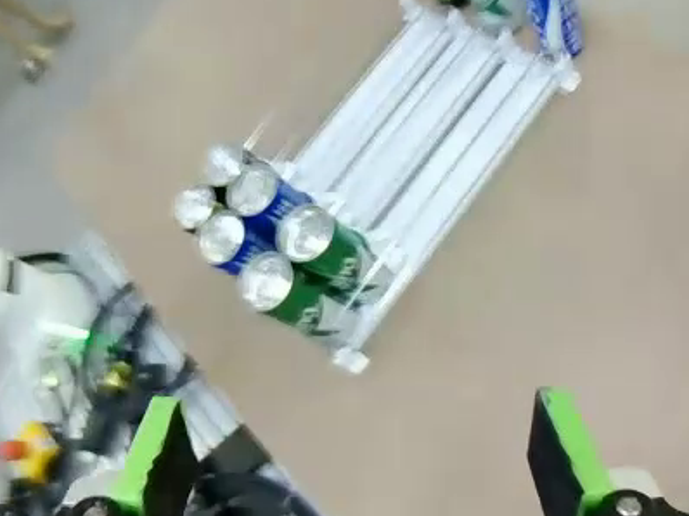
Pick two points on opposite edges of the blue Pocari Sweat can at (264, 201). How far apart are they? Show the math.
Actual span ≈ 4.8 cm
Edge pixels: (248, 222), (282, 180)
Span in the image = √((282 − 248)² + (222 − 180)²) = 54 px
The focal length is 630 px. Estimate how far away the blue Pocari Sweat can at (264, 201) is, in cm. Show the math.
Depth = focal length × actual span / span in the image = 630 × 4.8 / 54 = 56.0 cm
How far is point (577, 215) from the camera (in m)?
0.573
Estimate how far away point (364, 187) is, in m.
0.680
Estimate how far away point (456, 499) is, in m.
0.515
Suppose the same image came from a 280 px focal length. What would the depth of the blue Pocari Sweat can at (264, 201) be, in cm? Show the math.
Depth = focal length × actual span / span in the image = 280 × 4.8 / 54 = 24.9 cm
